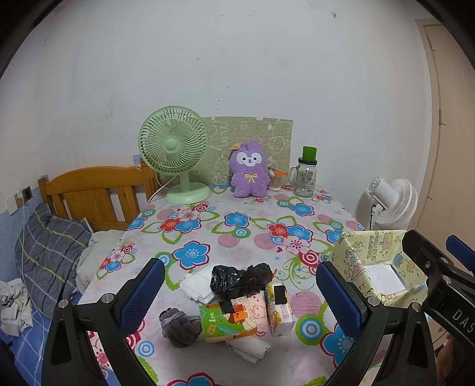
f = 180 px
Question: After rotating the image 180 degrees, is the purple plush toy on the left or right of the green fan @ column 174, row 134?
Answer: Left

Question: Suppose a robot must pull the white fan @ column 396, row 197, not push it, so it ends up further off-centre in the image. Which side of the white fan @ column 396, row 197 should the gripper hold, left or right?
Answer: Right

Question: Reading the image from right to left, which do you come to first, the green fan @ column 174, row 134 or the purple plush toy?
Answer: The purple plush toy

Question: After a quarter turn to the left, which edge would the white fan @ column 396, row 197 be closer to, the bottom or top?
Answer: Top

